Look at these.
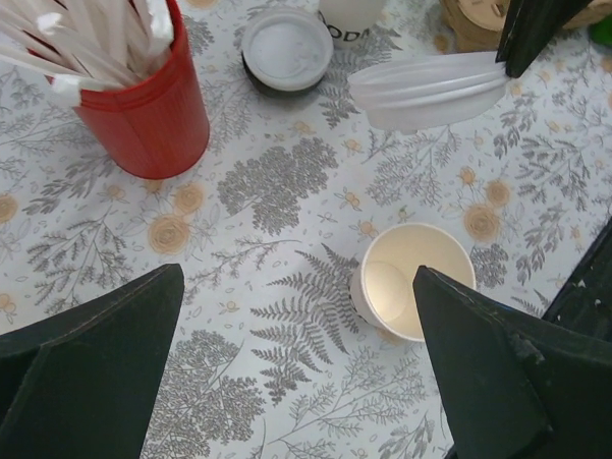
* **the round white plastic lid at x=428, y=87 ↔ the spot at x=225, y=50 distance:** 32.2 cm.
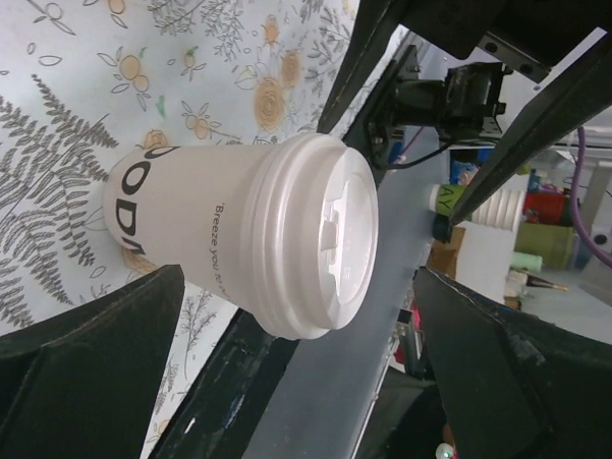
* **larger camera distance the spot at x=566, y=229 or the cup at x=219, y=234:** The spot at x=566, y=229.
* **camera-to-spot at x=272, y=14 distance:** 29.9 cm.
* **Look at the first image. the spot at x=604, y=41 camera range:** 50.2 cm.
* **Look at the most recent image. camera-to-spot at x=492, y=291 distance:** 237.6 cm.
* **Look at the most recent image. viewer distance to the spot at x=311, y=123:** 38.1 cm.
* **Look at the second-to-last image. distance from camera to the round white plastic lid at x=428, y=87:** 19.4 cm.
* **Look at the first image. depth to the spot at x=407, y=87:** 19.8 cm.
